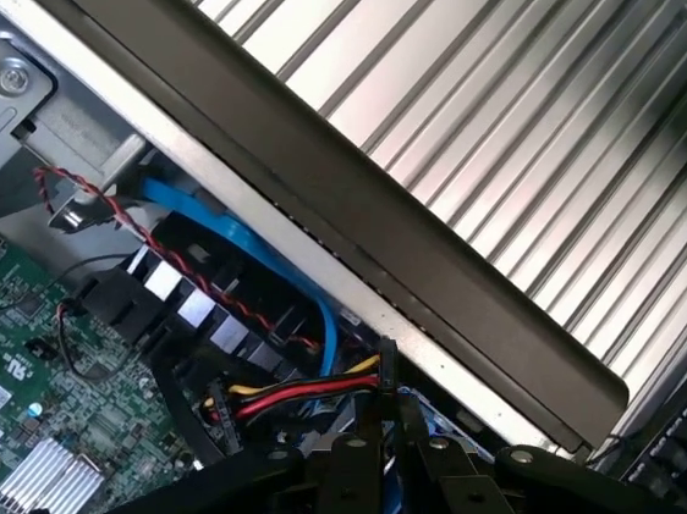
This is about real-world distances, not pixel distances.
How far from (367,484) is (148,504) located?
1.49 inches

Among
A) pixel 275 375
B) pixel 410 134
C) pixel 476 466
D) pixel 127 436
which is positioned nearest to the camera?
pixel 476 466

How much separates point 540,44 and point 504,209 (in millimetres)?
129

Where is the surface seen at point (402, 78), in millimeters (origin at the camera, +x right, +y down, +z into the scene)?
(44, -131, 359)

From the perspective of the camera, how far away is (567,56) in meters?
0.368

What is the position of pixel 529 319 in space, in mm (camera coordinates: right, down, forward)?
(69, 23, 177)

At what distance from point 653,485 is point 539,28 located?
0.342 m

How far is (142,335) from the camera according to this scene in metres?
0.235

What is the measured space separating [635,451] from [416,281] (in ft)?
0.956

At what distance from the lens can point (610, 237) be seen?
1.200 feet

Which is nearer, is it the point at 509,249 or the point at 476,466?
the point at 476,466

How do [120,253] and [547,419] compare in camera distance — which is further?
[120,253]

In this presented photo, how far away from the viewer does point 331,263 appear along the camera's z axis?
170mm

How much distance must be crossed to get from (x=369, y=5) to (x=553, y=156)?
0.581ft

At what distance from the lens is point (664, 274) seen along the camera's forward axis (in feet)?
1.210

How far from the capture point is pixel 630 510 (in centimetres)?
7.7

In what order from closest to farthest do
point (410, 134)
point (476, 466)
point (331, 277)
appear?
point (476, 466) < point (331, 277) < point (410, 134)

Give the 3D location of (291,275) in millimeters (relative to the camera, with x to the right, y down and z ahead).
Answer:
(-20, 7, 187)

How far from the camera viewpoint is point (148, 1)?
0.168m

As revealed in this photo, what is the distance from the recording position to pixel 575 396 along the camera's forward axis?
0.175m

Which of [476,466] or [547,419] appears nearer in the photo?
[476,466]

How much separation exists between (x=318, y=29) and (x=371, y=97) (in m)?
0.062

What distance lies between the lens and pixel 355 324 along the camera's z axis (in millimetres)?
198
